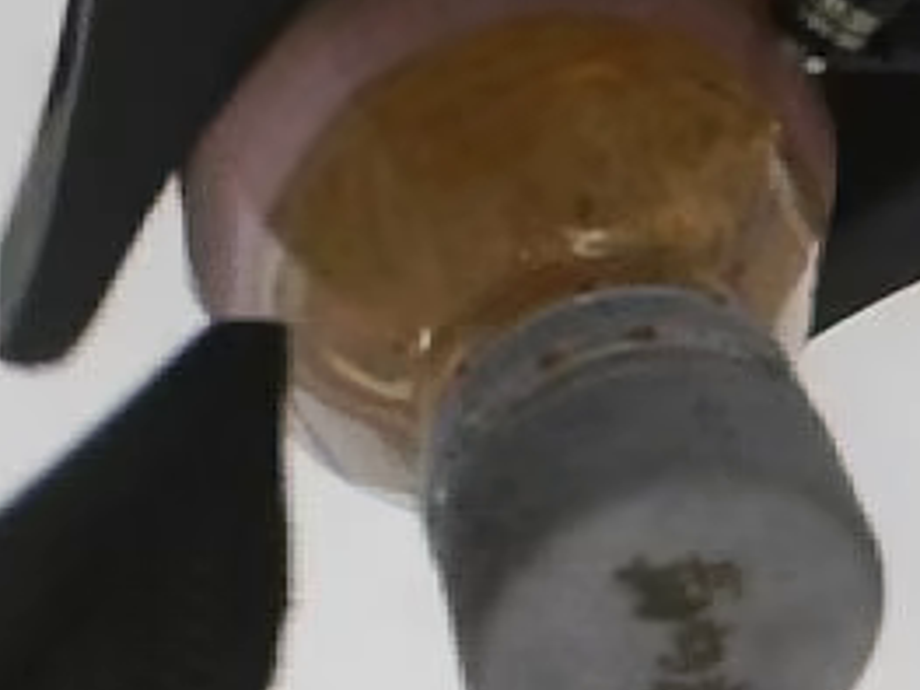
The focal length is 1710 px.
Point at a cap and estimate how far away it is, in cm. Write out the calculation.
Pixel: (659, 558)
Edge pixels: (450, 592), (850, 491)
Apparent size = √((850 − 450)² + (592 − 491)²) = 413 px
Actual size ≈ 2.6 cm
Depth = focal length × actual size / apparent size = 1710 × 2.6 / 413 = 10.8 cm
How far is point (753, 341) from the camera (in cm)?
11.7
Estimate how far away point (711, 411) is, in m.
0.11
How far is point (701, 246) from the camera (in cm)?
13.3
